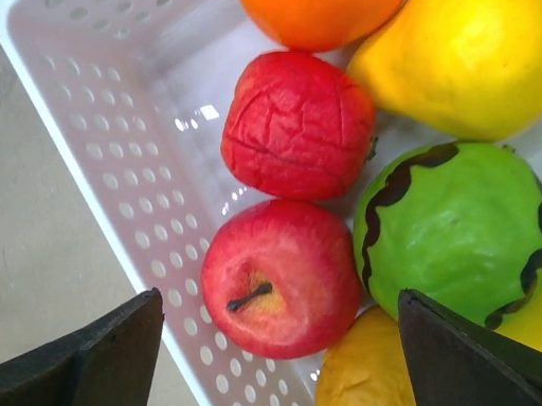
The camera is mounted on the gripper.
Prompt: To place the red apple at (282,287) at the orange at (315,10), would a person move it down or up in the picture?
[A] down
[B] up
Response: B

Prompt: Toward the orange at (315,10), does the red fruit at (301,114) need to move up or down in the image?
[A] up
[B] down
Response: A

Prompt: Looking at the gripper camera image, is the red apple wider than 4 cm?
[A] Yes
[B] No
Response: A

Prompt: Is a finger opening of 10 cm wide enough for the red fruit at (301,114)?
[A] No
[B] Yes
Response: B

